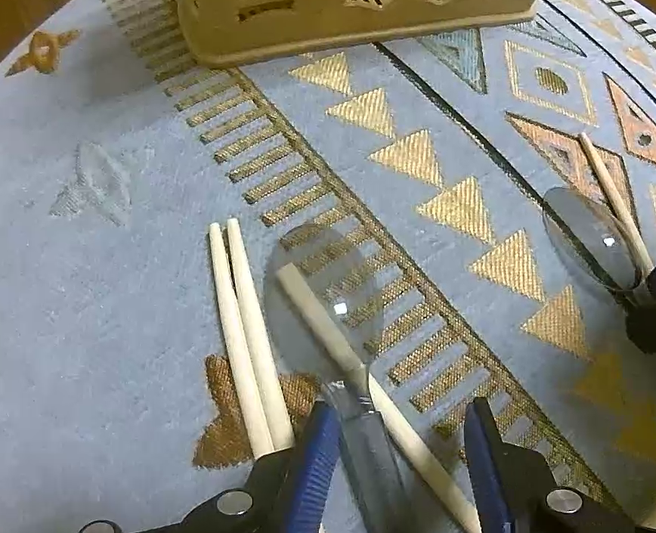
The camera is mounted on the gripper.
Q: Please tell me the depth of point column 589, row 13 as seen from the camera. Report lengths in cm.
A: Estimated at 23.3 cm.
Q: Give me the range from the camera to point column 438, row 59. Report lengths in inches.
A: Roughly 7.6 in.
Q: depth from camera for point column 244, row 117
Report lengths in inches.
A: Roughly 6.7 in.
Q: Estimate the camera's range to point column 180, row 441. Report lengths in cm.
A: 12.3 cm.
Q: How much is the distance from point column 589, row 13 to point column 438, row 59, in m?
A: My estimate is 0.141 m.
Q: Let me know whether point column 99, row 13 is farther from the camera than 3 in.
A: Yep.
